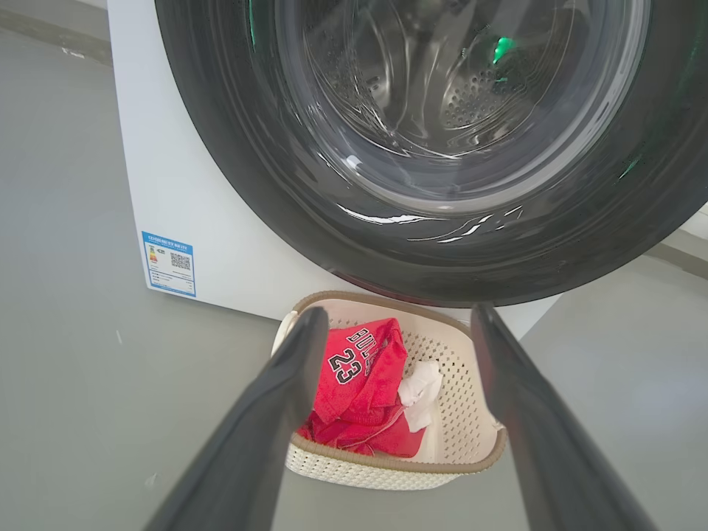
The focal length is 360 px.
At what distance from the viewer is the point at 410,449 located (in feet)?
1.57

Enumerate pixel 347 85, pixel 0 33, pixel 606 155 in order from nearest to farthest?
pixel 606 155 → pixel 347 85 → pixel 0 33

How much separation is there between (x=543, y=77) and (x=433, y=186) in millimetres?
162

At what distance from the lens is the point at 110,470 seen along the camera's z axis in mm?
448

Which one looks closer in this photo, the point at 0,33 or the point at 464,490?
the point at 464,490

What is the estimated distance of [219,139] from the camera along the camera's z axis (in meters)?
0.38

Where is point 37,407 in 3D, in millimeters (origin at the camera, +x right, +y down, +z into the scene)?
(-390, 176, 479)

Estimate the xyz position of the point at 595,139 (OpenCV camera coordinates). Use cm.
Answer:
(23.2, -12.1, 31.9)

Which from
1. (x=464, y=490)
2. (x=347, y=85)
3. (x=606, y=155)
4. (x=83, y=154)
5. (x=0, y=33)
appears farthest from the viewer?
(x=0, y=33)

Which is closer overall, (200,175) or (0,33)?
(200,175)

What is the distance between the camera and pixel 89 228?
0.70 metres

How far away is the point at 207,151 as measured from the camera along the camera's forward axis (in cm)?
43.5

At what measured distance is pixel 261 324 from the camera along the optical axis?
64.3cm

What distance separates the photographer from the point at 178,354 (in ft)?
1.88

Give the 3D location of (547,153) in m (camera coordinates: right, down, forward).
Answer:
(0.203, -0.118, 0.356)

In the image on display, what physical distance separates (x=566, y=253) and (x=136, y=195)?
52.3 cm

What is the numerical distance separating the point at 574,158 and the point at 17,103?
117.8 centimetres

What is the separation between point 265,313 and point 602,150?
20.70 inches

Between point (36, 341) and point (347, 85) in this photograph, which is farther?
point (36, 341)

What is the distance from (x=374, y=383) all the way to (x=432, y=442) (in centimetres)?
18.0

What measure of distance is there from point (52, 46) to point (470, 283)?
4.586 feet

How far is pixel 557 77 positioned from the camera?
0.33 metres

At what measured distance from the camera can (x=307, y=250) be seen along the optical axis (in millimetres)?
433
